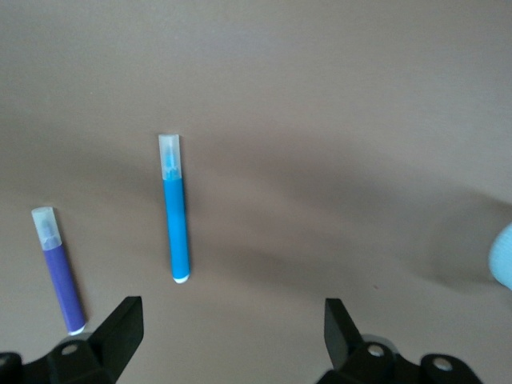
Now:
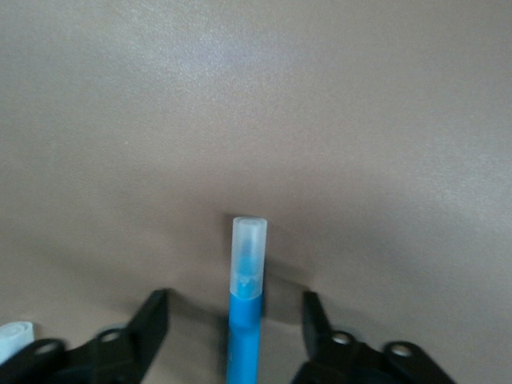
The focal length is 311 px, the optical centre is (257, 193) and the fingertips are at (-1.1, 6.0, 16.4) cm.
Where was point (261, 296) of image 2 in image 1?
[181, 180]
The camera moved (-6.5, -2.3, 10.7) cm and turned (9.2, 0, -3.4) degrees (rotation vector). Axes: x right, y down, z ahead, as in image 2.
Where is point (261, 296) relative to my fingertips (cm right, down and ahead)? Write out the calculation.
Same point in image 1: (181, 180)
Lens distortion: small
Without the rotation = (181, 180) rotated by (-9.2, 0, 3.4) degrees = (180, 226)
Disparity in x = 180 - 261 = -81 px
Pixels from centre = 180 - 257 = -77 px
Depth = (focal length × move right - pixels from centre × move ahead) / disparity = (311 × (-6.5) - (-77) × 10.7) / (-81) = (-2021.5 - (-823.9)) / (-81) = -1197.6 / (-81) = 14.8 cm
Right of the camera = (x - centre x) × depth / focal length = (261 - 257) × 14.8 / 311 = 0.2 cm
Down from the camera = (y - centre y) × depth / focal length = (296 - 193) × 14.8 / 311 = 4.9 cm
Offset = (right, down, depth) - fingertips = (0.2, 4.9, 14.8) - (-1.1, 6.0, 16.4) = (1.3, -1.1, -1.6) cm
Between the fingers? maybe
